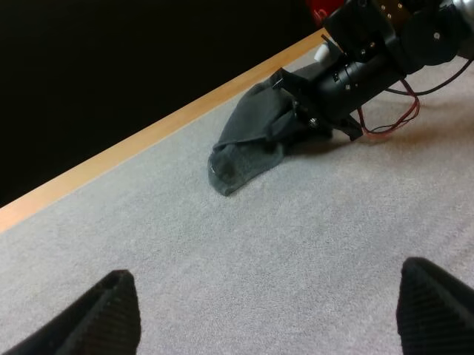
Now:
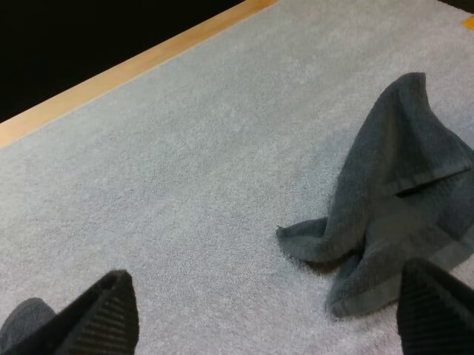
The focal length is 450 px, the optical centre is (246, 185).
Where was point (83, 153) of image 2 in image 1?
[111, 216]
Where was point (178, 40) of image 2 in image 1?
[199, 103]
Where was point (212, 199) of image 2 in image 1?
[237, 256]
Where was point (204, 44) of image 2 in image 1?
[224, 105]
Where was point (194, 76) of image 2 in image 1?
[215, 136]
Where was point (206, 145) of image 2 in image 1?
[229, 203]
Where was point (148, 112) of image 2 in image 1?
[172, 173]
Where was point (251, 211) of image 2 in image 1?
[275, 267]
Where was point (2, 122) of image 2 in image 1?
[35, 188]
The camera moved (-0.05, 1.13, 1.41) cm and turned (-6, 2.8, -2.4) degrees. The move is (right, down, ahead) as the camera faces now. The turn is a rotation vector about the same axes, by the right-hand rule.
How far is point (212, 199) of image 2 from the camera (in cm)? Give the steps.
Same point in image 1: (237, 256)
Lens distortion: small
With the camera's turn undone = (237, 256) rotated by (6, -2.8, 2.4) degrees = (213, 208)
Disparity in y = 208 - 199 = 9 px, too small to triangulate
Depth by eye: about 50.9 cm
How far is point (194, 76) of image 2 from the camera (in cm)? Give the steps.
Same point in image 1: (215, 136)
Lens distortion: small
With the camera's turn undone = (215, 136) rotated by (6, -2.8, 2.4) degrees = (195, 85)
Disparity in y = 85 - 76 = 9 px, too small to triangulate
Depth by eye: about 66.5 cm
